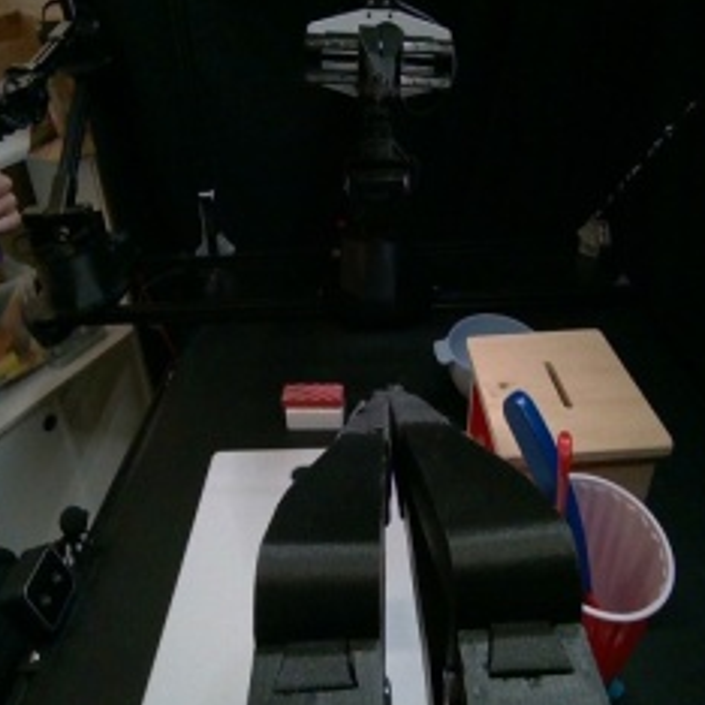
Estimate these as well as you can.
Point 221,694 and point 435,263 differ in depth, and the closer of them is point 221,694.
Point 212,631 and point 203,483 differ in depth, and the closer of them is point 212,631.
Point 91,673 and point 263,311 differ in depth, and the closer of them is point 91,673.
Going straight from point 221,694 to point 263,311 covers 472 mm.
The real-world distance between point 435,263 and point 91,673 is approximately 707 mm.
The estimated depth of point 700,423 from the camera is 568 mm.
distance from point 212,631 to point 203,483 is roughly 145 mm
